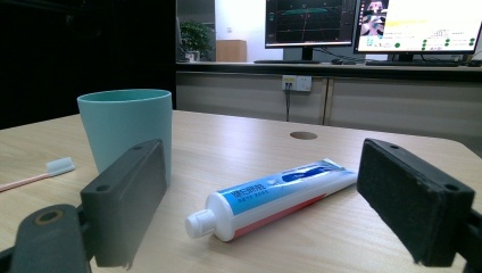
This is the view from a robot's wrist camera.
(1) How broad is the tube at pixel (243, 207)? Reply in plain English.
Solution: The tube at pixel (243, 207) is roughly 3.4 cm across.
(2) The tube at pixel (243, 207) and the toothbrush at pixel (60, 166): which of them is farther from the lens? Reply in plain English.
Solution: Comparing the toothbrush at pixel (60, 166) and the tube at pixel (243, 207), the more distant object is the toothbrush.
